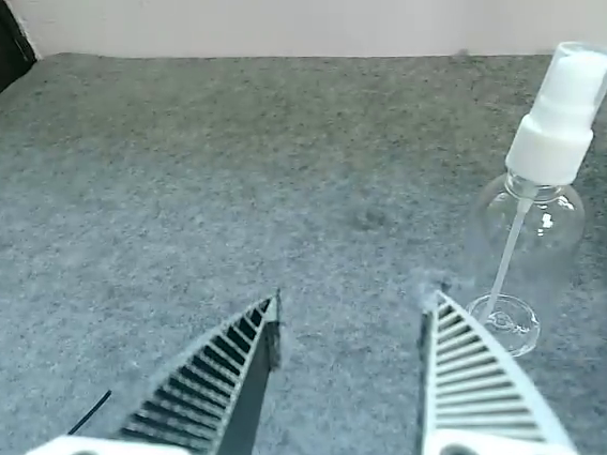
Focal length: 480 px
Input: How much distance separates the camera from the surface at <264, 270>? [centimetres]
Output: 29.4 cm.
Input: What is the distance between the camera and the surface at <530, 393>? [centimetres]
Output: 9.0 cm.
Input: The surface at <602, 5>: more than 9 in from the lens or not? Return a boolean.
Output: True
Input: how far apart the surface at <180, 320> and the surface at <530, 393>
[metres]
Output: 0.221 m.
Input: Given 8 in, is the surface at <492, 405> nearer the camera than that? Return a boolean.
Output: True
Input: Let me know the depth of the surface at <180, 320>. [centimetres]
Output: 27.9 cm.
